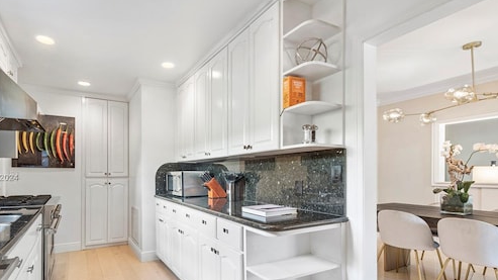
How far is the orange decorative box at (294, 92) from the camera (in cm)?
184.3
